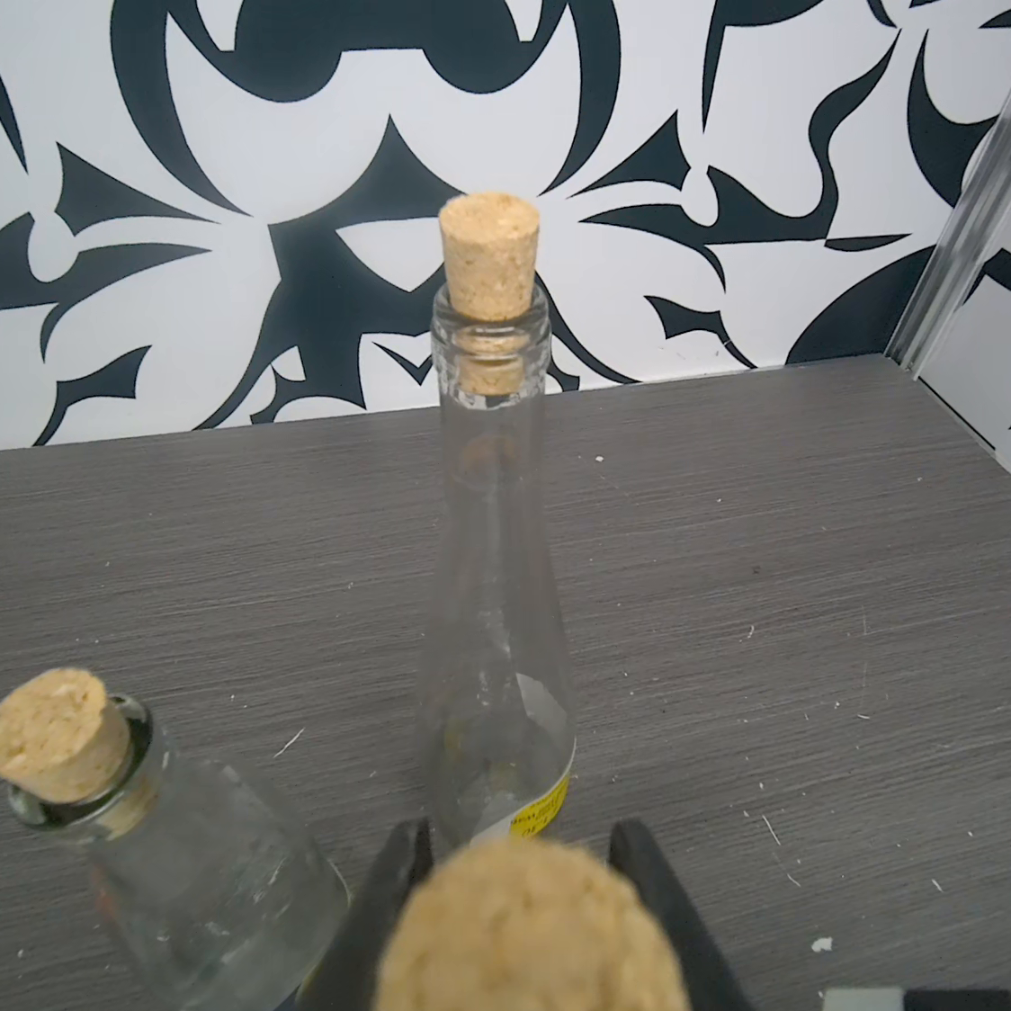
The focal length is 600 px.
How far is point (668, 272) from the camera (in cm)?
62.4
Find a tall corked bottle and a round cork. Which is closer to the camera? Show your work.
Tall corked bottle: pixel (496, 661), depth ~ 21.3 cm
Round cork: pixel (532, 979), depth ~ 6.1 cm
Depths: 6.1 < 21.3
Closer: round cork
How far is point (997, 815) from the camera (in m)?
0.38
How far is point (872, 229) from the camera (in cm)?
64.1
